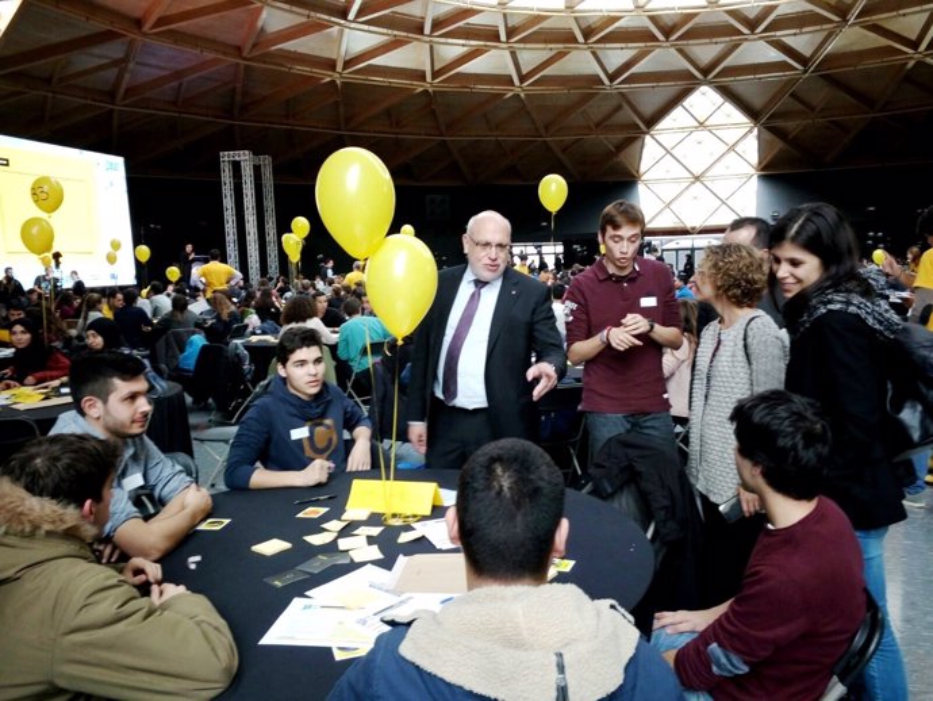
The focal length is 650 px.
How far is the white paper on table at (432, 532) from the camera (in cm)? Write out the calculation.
Edge pixels: (413, 524), (457, 546)
Actual span ≈ 14.8 cm
Span in the image = √((457 − 413)² + (546 − 524)²) = 49 px
Depth = focal length × actual span / span in the image = 650 × 14.8 / 49 = 196.3 cm
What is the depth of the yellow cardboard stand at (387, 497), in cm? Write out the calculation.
Edge pixels: (348, 495), (440, 500)
Actual span ≈ 30.4 cm
Span in the image = √((440 − 348)² + (500 − 495)²) = 92 px
Depth = focal length × actual span / span in the image = 650 × 30.4 / 92 = 214.8 cm
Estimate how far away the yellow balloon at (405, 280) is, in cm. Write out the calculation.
Edge pixels: (399, 233), (399, 340)
Actual span ≈ 39.3 cm
Span in the image = 340 − 233 = 107 px
Depth = focal length × actual span / span in the image = 650 × 39.3 / 107 = 238.7 cm
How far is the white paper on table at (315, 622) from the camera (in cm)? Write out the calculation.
Edge pixels: (273, 623), (387, 628)
Actual span ≈ 24.6 cm
Span in the image = √((387 − 273)² + (628 − 623)²) = 114 px
Depth = focal length × actual span / span in the image = 650 × 24.6 / 114 = 140.3 cm
